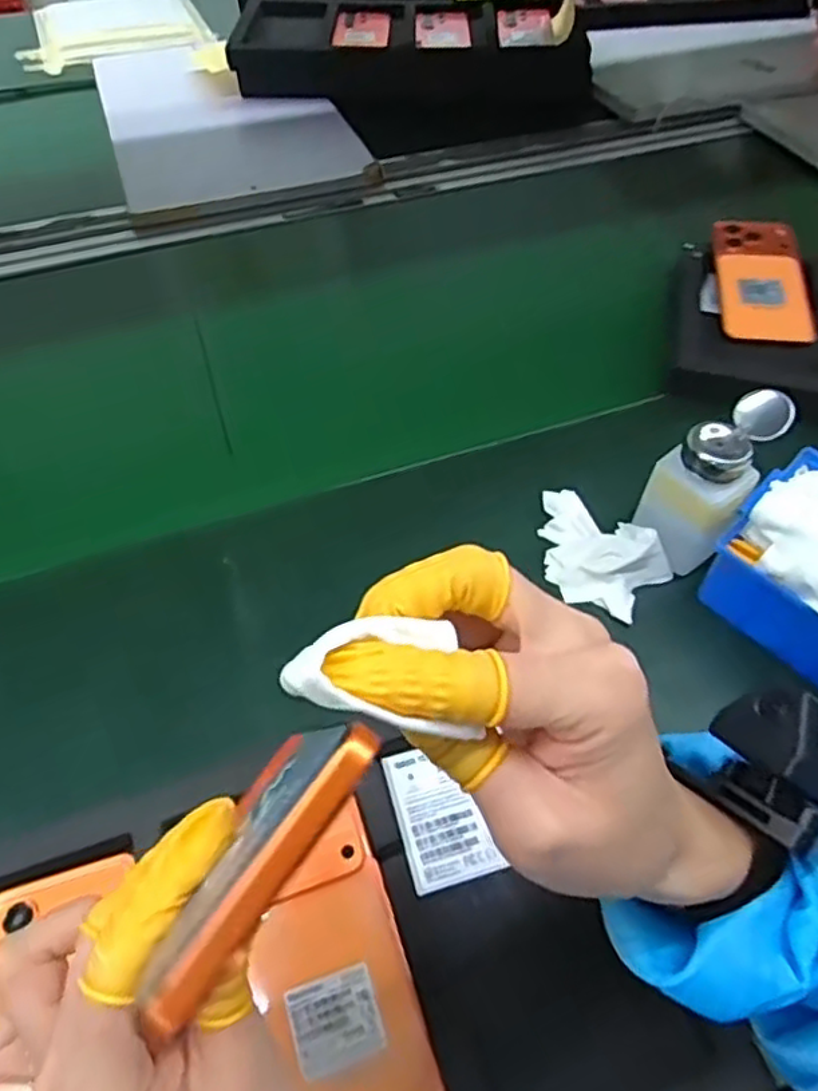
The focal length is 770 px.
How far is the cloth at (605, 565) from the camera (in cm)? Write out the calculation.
Endpoints: (543, 511), (673, 573)
Actual size ≈ 9.9 cm
Apparent size = sqrt((673 - 543)^2 + (573 - 511)^2) = 144 px
Distance = focal length * actual size / apparent size = 770 * 9.9 / 144 = 52.9 cm
